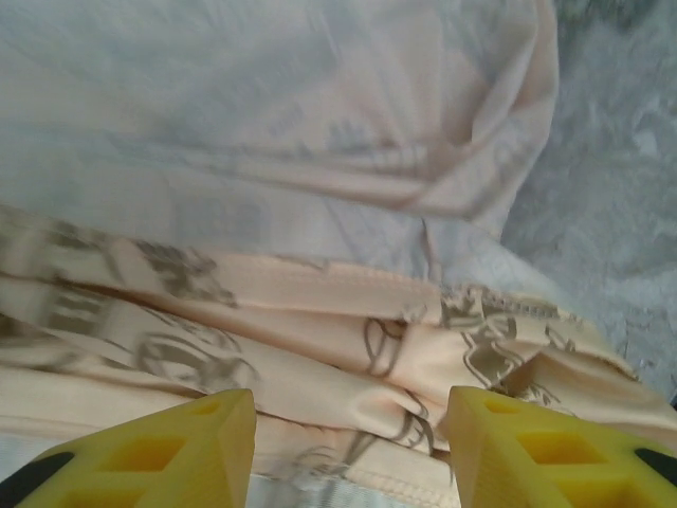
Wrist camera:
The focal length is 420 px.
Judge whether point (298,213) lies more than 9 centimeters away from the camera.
yes
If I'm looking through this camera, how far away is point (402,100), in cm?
20.5 centimeters
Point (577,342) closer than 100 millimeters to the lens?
no
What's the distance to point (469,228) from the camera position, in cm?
18.3 centimeters
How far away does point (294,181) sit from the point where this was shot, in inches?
7.0 inches
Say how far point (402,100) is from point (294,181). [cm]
7.3 centimeters
